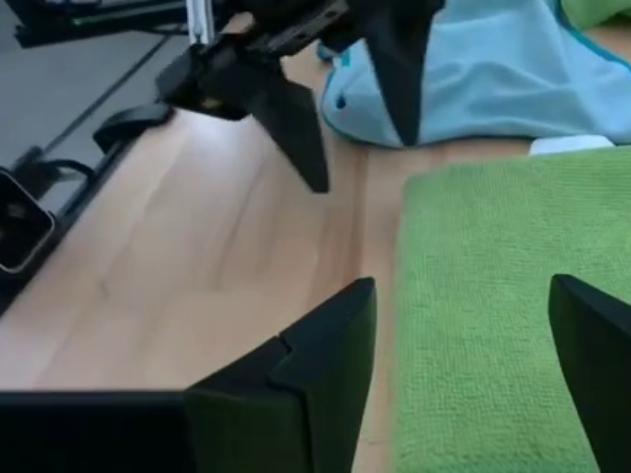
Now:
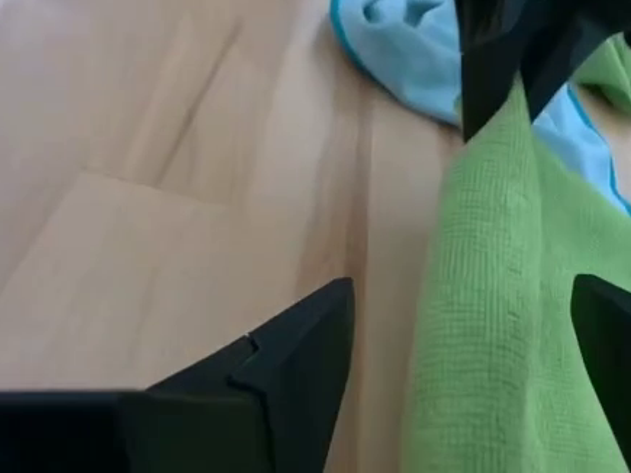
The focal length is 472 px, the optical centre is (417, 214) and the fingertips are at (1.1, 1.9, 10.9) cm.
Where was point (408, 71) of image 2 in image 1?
[385, 124]
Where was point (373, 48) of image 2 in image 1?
[350, 122]
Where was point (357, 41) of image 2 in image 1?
[338, 123]
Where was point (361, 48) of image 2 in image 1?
[345, 126]
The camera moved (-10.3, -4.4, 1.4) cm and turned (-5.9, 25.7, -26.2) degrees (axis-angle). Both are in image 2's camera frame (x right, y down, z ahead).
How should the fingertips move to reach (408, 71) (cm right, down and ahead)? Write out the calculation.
Match in image 1: (385, 124)
Lens distortion: small
Corrected for the turn = (385, 124) rotated by (5.9, -25.7, 26.2) degrees = (219, 1)
Disparity in x = 219 - 408 = -189 px
Pixels from centre = 219 - 417 = -198 px
Depth = (focal length * move right - pixels from centre * move ahead) / disparity = (472 * (-10.3) - (-198) * 1.4) / (-189) = (-4861.6 - (-277.2)) / (-189) = -4584.4 / (-189) = 24.3 cm
Right of the camera = (x - centre x) * depth / focal length = (408 - 417) * 24.3 / 472 = -0.5 cm
Down from the camera = (y - centre y) * depth / focal length = (71 - 214) * 24.3 / 472 = -7.4 cm
From the fingertips = (right, down, depth) - fingertips = (-0.5, -7.4, 24.3) - (1.1, 1.9, 10.9) = (-1.6, -9.3, 13.4) cm
Between the fingers? no
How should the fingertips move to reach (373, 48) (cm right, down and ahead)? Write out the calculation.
Match in image 1: (350, 122)
Lens distortion: small
Corrected for the turn = (350, 122) rotated by (5.9, -25.7, 26.2) degrees = (179, -27)
Disparity in x = 179 - 373 = -194 px
Pixels from centre = 179 - 417 = -238 px
Depth = (focal length * move right - pixels from centre * move ahead) / disparity = (472 * (-10.3) - (-238) * 1.4) / (-194) = (-4861.6 - (-333.2)) / (-194) = -4528.4 / (-194) = 23.3 cm
Right of the camera = (x - centre x) * depth / focal length = (373 - 417) * 23.3 / 472 = -2.2 cm
Down from the camera = (y - centre y) * depth / focal length = (48 - 214) * 23.3 / 472 = -8.2 cm
From the fingertips = (right, down, depth) - fingertips = (-2.2, -8.2, 23.3) - (1.1, 1.9, 10.9) = (-3.3, -10.1, 12.4) cm
Between the fingers? no
